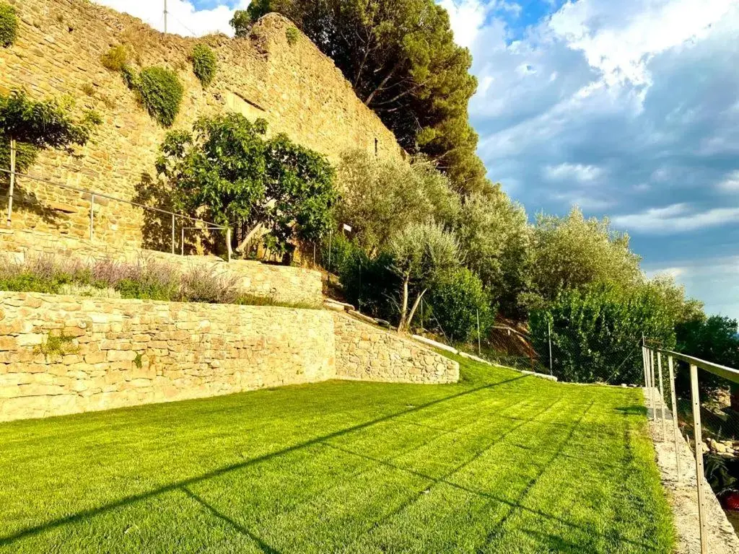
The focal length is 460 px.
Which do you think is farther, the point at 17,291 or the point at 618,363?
the point at 618,363

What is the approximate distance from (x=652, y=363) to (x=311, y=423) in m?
6.87

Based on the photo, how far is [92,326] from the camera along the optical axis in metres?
7.39

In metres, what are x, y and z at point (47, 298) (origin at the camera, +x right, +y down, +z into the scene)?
(-4.83, 0.32, 6.88)

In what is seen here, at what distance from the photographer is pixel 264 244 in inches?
620

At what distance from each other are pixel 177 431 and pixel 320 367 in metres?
7.52

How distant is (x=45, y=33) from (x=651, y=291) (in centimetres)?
2542

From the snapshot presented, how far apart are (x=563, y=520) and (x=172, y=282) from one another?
28.6ft

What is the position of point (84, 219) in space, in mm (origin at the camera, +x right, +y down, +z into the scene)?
(-7972, -1602, 12805)

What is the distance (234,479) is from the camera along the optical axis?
3973 mm

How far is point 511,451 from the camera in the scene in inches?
209

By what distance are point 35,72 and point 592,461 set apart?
1539cm

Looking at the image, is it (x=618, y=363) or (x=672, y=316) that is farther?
(x=672, y=316)

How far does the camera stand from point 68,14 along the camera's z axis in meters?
13.3

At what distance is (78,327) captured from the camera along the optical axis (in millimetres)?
7180

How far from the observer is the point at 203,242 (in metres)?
15.9

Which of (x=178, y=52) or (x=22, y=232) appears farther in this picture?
(x=178, y=52)

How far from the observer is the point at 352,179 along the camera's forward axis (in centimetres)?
2244

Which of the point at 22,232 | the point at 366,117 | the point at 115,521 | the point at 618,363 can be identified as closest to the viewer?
the point at 115,521

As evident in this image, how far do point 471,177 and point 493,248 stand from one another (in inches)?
493

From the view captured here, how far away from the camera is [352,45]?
29.4 metres

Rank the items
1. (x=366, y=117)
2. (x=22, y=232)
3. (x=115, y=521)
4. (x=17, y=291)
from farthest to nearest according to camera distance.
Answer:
(x=366, y=117) > (x=22, y=232) > (x=17, y=291) > (x=115, y=521)

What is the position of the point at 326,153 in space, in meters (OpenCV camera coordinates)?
(-2.31, -6.65, 24.64)
